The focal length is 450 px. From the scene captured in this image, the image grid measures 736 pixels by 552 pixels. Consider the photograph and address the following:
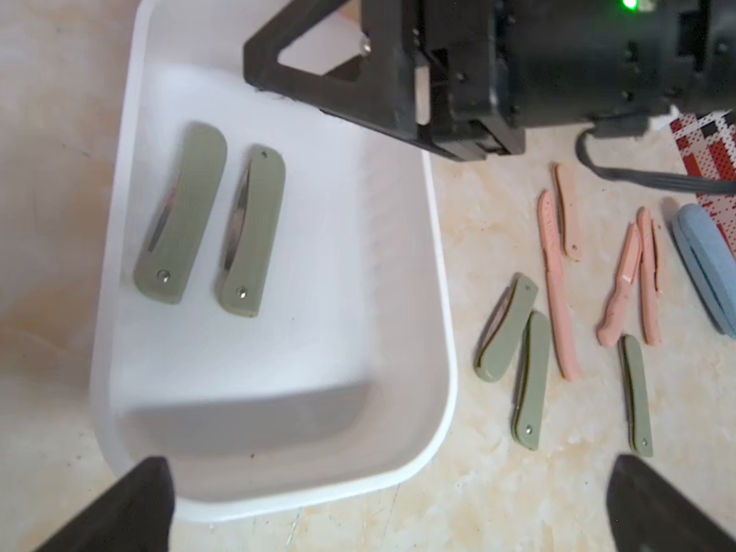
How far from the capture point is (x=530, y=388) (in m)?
0.349

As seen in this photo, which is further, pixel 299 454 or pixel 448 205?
pixel 448 205

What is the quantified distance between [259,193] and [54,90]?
115 mm

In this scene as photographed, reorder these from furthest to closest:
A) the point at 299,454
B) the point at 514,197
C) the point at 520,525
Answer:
the point at 514,197 → the point at 520,525 → the point at 299,454

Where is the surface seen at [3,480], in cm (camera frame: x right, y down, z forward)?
(-14.5, 7.5, 19.6)

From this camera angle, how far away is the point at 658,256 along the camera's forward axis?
50.7 cm

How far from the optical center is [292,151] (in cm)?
29.9

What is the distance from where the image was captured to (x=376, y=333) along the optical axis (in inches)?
11.44

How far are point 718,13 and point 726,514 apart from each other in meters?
0.503

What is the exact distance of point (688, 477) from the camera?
43.3cm

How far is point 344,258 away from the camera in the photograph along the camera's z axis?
300 mm

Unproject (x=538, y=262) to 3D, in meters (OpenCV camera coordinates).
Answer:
(0.156, -0.013, 0.405)

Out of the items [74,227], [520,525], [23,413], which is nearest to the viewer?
[23,413]

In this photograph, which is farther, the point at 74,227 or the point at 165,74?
the point at 165,74

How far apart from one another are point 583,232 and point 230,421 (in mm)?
378

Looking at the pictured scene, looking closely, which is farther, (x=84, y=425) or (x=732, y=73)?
(x=84, y=425)

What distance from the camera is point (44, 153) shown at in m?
0.226

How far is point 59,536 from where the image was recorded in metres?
0.078

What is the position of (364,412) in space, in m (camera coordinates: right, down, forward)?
(-0.001, 0.074, 0.277)

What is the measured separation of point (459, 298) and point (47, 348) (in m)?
0.253

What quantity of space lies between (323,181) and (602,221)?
0.332 meters

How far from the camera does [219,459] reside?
0.772 feet

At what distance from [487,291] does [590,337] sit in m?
0.126
